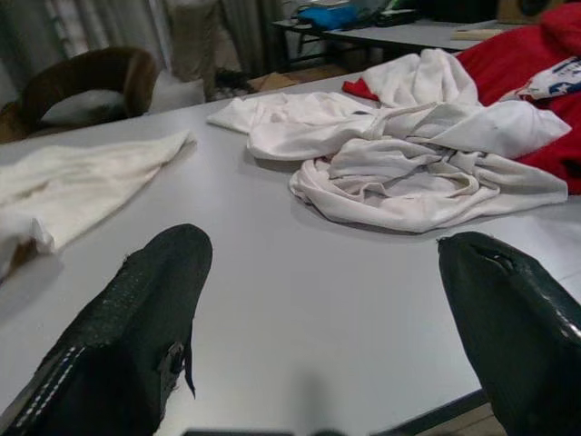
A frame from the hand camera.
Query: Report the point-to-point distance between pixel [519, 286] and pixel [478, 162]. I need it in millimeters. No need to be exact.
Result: 305
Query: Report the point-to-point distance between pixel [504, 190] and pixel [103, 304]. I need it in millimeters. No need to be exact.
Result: 345
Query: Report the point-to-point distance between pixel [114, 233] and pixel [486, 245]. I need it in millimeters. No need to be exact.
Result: 344
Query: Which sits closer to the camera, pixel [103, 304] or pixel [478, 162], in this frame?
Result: pixel [103, 304]
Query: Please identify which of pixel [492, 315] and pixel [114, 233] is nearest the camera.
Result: pixel [492, 315]
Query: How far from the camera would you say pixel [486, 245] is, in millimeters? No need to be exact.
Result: 82
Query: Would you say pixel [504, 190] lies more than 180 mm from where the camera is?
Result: yes
